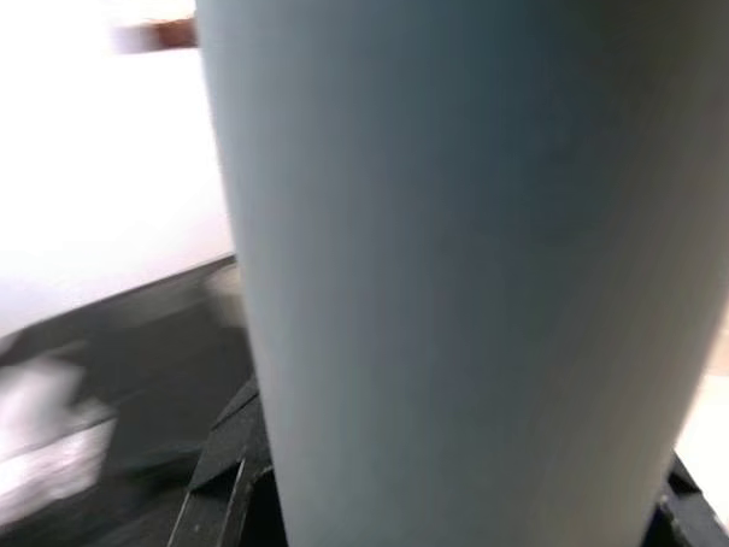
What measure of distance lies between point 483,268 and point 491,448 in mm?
23

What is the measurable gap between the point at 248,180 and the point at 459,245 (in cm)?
2.5

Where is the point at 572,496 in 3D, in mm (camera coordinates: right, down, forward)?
(26, 28, 61)

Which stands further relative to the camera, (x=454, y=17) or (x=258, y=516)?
(x=258, y=516)

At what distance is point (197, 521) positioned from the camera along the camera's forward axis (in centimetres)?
6.1

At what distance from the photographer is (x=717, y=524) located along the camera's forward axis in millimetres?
61

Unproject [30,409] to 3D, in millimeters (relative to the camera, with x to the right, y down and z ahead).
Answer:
(-237, 96, 351)

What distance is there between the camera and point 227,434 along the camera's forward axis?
0.236ft

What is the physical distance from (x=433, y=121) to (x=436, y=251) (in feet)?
0.04

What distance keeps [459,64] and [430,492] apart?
50 millimetres

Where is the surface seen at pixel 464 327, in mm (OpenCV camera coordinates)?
(11, 6, 53)

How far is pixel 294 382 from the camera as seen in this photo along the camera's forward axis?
0.203ft

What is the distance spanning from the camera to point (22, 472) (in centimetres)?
30.7

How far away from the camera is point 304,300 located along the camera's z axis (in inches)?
2.22

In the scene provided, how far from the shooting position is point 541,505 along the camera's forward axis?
0.203ft

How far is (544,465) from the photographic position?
0.193ft

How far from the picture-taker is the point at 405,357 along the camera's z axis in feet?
0.18

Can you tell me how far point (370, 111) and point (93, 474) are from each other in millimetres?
330
